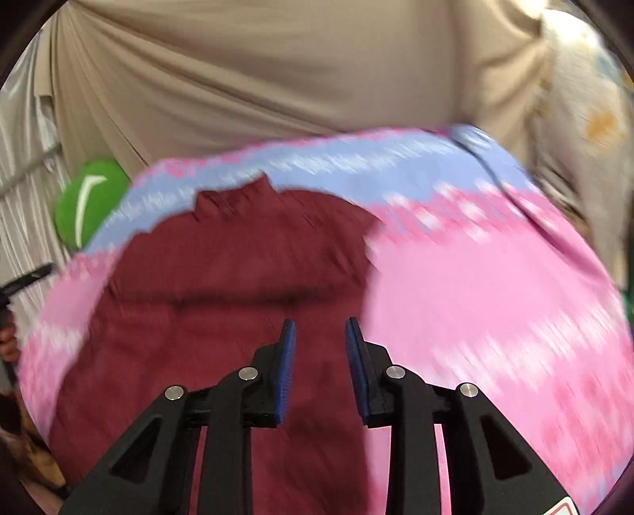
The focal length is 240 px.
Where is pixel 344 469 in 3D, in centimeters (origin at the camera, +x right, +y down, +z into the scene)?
(2.5, 18.3, 16.5)

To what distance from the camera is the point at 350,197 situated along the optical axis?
41.7 cm

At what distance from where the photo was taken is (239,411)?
2.41 inches

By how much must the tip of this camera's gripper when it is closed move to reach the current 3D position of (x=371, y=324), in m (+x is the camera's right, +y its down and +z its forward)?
(0.059, 0.026, 0.132)

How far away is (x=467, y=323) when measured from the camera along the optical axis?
0.762 feet

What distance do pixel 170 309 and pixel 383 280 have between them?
0.303 m

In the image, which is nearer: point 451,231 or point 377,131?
point 451,231

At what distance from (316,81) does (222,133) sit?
0.299 metres

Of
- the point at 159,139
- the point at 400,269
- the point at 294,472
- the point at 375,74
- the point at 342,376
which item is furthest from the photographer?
the point at 159,139

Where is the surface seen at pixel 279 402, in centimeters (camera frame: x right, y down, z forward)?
(-1.2, 4.4, 7.1)

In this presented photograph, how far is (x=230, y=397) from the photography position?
0.066m

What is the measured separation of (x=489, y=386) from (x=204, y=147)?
821 mm

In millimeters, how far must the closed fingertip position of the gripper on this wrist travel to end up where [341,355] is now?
129

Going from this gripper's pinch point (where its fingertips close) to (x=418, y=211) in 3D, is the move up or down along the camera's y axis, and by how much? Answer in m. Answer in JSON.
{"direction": "up", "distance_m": 0.127}

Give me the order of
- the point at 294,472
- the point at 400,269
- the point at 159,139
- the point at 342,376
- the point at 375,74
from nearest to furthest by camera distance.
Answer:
1. the point at 294,472
2. the point at 342,376
3. the point at 400,269
4. the point at 375,74
5. the point at 159,139

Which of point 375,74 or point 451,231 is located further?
point 375,74

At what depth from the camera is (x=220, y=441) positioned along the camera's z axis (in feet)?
0.161

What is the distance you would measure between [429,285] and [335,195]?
8.64 inches

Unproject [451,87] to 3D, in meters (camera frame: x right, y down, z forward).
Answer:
(0.339, -0.454, 0.420)

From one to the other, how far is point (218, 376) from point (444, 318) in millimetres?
265

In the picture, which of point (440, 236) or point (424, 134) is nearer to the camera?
point (440, 236)

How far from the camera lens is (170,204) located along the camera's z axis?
540 millimetres

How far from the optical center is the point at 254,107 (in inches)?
20.75

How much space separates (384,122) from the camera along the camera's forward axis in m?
0.538

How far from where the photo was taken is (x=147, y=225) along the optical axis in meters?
0.513

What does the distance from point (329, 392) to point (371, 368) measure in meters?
0.162

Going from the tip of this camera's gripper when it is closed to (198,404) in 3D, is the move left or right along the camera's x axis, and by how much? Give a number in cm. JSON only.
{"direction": "left", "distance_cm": 4.1}
